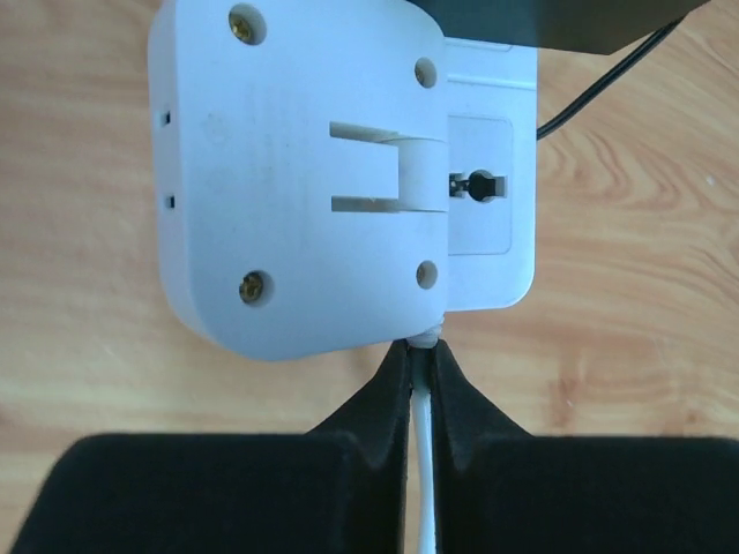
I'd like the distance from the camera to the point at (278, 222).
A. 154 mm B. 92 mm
B
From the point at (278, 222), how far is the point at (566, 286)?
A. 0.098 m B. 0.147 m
B
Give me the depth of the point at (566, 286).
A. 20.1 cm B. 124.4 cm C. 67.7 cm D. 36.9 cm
A
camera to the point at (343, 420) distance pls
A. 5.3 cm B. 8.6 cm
B
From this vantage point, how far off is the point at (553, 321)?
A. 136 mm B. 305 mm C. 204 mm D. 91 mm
C
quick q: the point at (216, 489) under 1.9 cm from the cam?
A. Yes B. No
B
